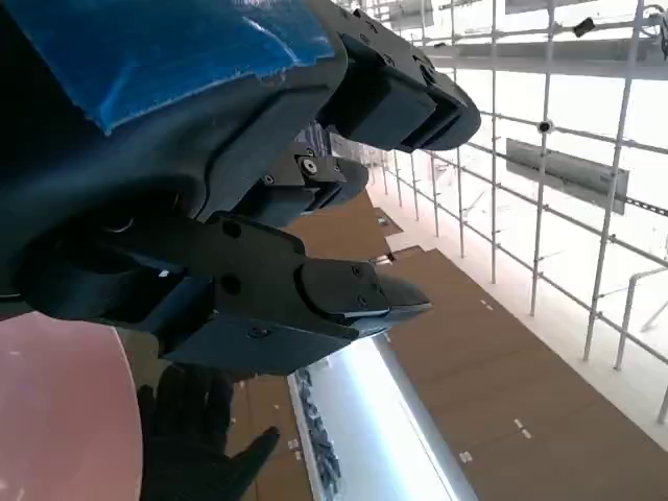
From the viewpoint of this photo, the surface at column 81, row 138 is 51 millimeters away.
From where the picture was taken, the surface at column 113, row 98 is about 51 millimeters away.
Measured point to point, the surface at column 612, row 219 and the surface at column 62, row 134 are 3287 millimeters apart.
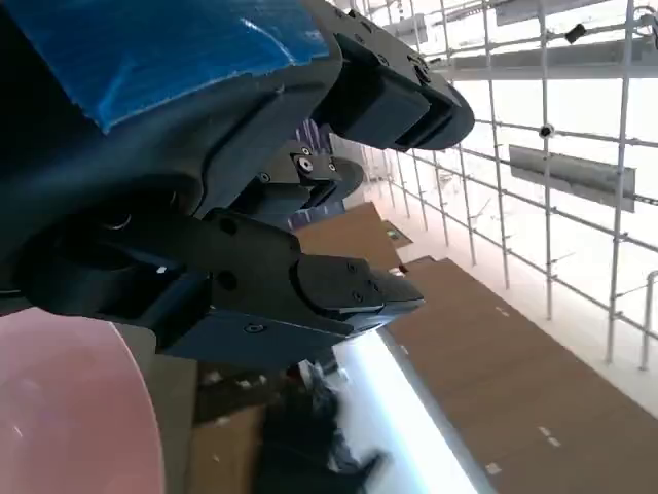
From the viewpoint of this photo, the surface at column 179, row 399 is 2901 millimeters away.
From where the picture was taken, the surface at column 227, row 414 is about 2943 millimeters away.
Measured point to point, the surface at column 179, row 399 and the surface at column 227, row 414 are 363 millimeters apart.
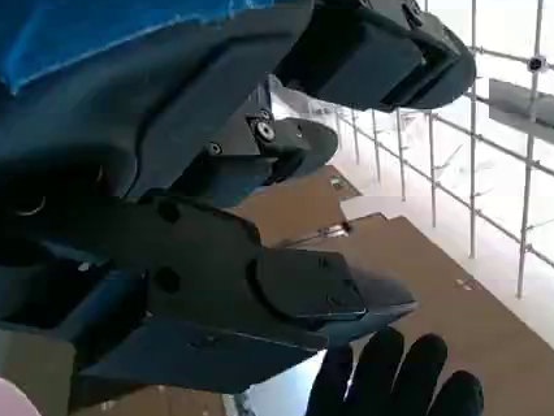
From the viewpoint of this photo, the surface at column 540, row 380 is 2518 millimeters away.
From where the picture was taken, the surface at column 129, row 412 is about 2798 millimeters away.
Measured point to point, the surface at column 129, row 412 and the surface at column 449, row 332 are 1886 millimeters apart.
